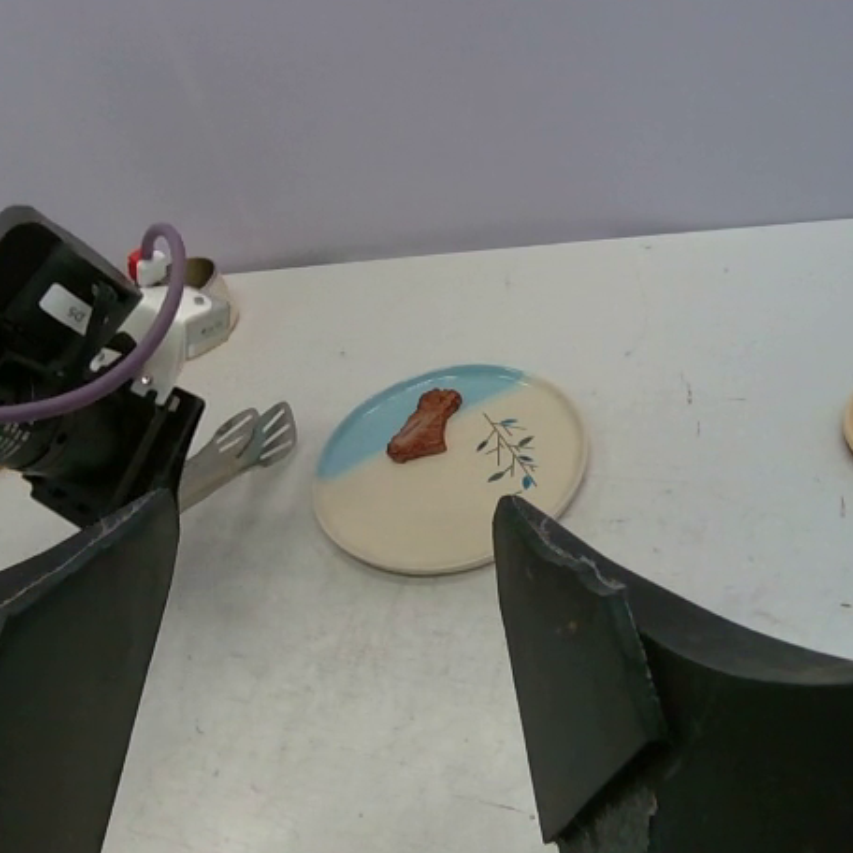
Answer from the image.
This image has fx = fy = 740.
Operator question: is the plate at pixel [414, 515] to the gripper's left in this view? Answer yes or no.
No.
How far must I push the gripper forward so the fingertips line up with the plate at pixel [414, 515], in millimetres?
That'd be 203 mm.
